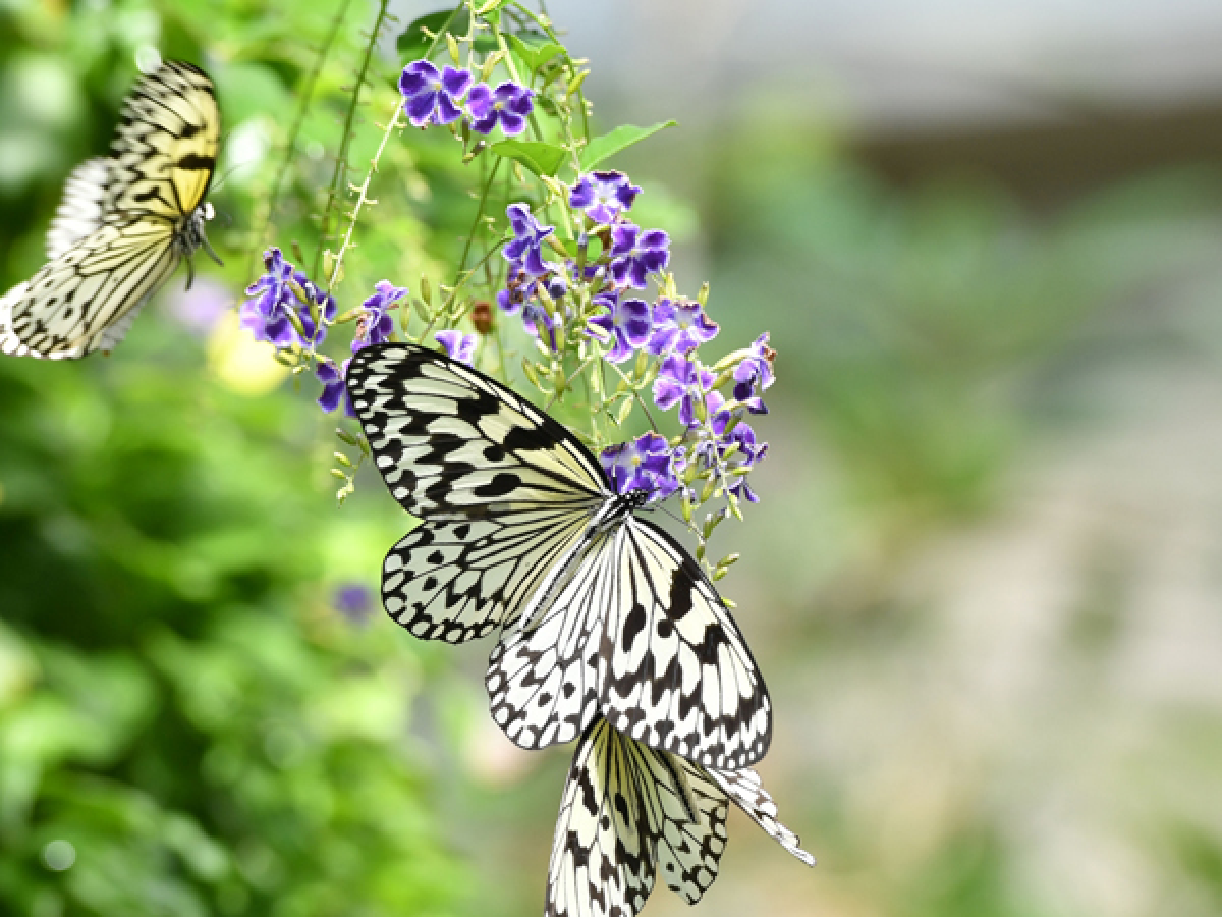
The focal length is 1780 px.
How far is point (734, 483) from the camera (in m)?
0.344
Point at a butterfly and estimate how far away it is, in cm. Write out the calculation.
Position in the image: (550, 569)
Edge pixels: (351, 365), (742, 765)
Span in pixels = √((742 − 351)² + (765 − 365)²) = 559 px
Actual span ≈ 11.0 cm
Depth = focal length × actual span ÷ span in pixels = 1780 × 11.0 ÷ 559 = 35.0 cm
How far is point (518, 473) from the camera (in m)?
0.358
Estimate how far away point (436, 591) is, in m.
0.358
